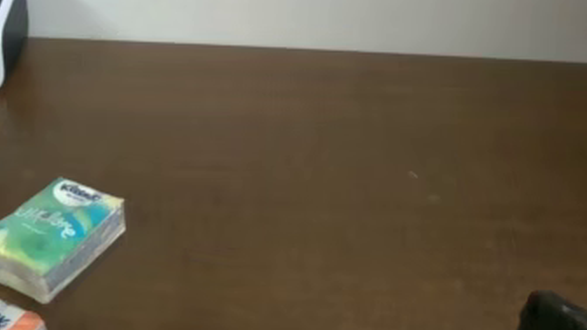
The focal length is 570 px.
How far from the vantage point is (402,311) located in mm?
329

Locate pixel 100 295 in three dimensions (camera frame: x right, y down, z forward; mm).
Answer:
(-107, 73, 311)

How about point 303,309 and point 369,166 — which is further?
point 369,166

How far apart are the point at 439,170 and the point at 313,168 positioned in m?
0.097

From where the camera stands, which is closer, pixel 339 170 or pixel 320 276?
pixel 320 276

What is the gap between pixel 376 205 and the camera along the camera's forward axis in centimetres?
40.7

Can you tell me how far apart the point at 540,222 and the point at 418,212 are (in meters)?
0.082

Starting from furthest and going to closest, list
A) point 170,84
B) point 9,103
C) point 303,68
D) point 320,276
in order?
point 303,68
point 170,84
point 9,103
point 320,276

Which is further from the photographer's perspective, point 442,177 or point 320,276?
point 442,177

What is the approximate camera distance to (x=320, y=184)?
0.422 metres

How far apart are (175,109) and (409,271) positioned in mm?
247

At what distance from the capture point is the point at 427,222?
1.302ft

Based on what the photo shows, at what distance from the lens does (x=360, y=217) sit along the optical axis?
1.293 feet

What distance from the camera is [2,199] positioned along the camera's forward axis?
368mm

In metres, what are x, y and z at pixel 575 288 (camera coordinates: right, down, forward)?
(0.164, 0.072, 0.362)

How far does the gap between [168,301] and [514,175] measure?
0.286 meters

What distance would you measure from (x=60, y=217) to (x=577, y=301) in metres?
0.301

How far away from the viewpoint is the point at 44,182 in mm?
387

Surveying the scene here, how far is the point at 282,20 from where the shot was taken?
610 millimetres

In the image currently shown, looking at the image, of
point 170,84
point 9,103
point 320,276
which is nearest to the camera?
point 320,276

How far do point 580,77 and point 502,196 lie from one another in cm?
27.4

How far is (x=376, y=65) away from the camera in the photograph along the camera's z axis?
0.608 metres

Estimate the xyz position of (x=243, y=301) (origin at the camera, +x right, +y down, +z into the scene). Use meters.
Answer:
(-0.029, 0.075, 0.322)
